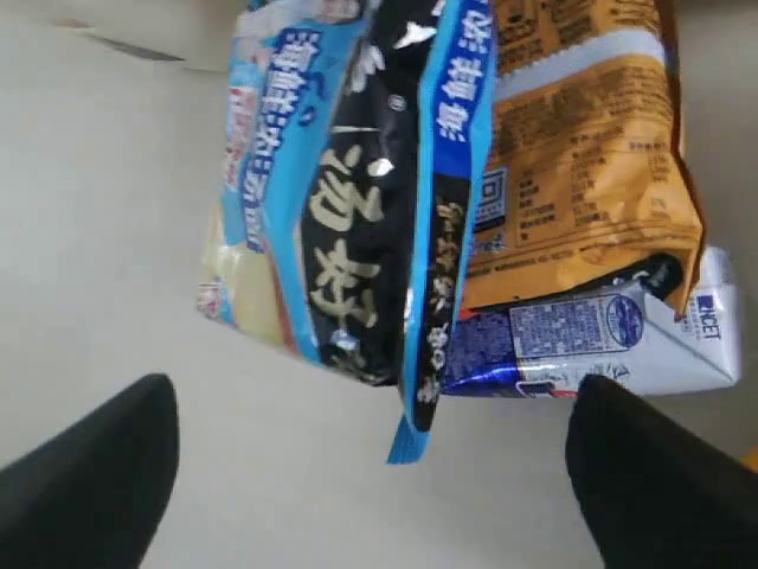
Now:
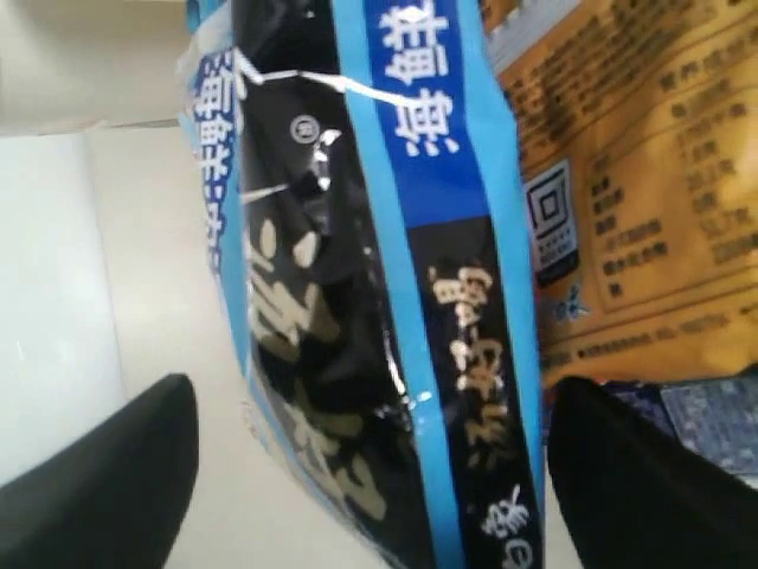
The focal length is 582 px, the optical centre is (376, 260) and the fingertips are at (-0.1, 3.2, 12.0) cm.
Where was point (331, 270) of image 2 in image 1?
[389, 182]
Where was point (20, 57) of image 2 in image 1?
out of view
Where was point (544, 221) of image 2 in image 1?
[483, 197]
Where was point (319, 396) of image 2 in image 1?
[355, 252]
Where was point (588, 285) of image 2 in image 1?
[509, 233]
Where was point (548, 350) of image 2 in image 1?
[475, 267]
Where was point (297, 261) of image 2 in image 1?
[369, 172]
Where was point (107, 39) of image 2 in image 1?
out of view
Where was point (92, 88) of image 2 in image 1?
out of view
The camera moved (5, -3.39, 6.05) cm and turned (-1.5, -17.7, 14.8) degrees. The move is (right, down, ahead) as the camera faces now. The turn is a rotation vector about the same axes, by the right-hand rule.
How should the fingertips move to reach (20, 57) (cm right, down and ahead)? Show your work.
In image 1: out of view, so can't triangulate
Estimated depth ≈ 24.1 cm
Right of the camera ≈ -14.5 cm
Down from the camera ≈ -8.3 cm
From the fingertips = (right, down, depth) − fingertips = (-14.5, -8.3, 24.1) − (-0.1, 3.2, 12.0) = (-14.4, -11.5, 12.1) cm
Between the fingers? no
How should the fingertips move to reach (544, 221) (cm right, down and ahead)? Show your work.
In image 1: (483, 197)
Lens distortion: small
With the camera's turn undone = (483, 197) rotated by (1.5, 17.7, -14.8) degrees = (660, 121)
Shift in x = 660 − 544 = 116 px
Pixels from centre = 660 − 376 = 284 px
Depth = (focal length × move right − pixels from centre × move ahead) ÷ shift = (582 × 5 − 284 × 6.05) ÷ 116 = (2910 − 1718.2) ÷ 116 = 1191.8 ÷ 116 = 10.3 cm
Right of the camera = (x − centre x) × depth ÷ focal length = (544 − 376) × 10.3 ÷ 582 = 3.0 cm
Down from the camera = (y − centre y) × depth ÷ focal length = (221 − 260) × 10.3 ÷ 582 = -0.7 cm
From the fingertips = (right, down, depth) − fingertips = (3.0, -0.7, 10.3) − (-0.1, 3.2, 12.0) = (3.1, -3.9, -1.7) cm
Between the fingers? no
